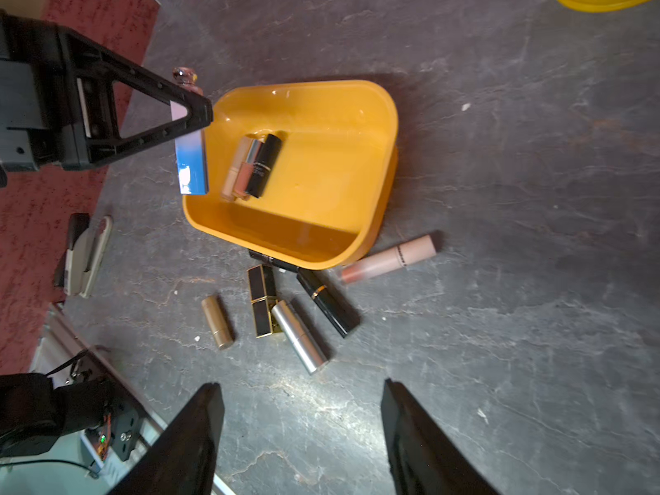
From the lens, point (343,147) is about 32 centimetres away.
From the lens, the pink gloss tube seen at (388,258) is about 27 centimetres away.
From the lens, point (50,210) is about 52 centimetres away.
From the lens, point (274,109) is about 33 centimetres away.
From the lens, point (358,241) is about 23 centimetres away.
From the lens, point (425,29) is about 31 centimetres away.
